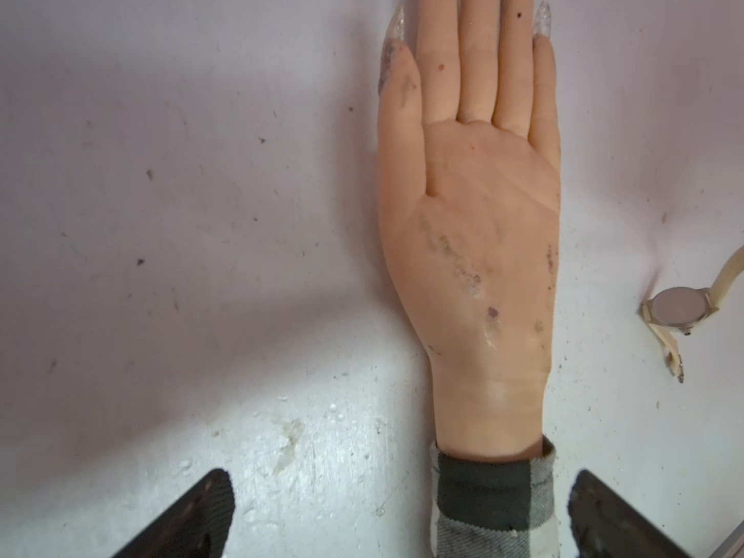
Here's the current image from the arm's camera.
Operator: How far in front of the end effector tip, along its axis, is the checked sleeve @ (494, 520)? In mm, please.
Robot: 22 mm
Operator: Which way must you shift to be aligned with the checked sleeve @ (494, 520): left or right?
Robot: Right
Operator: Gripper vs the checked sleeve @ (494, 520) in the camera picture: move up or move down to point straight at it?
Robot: Down
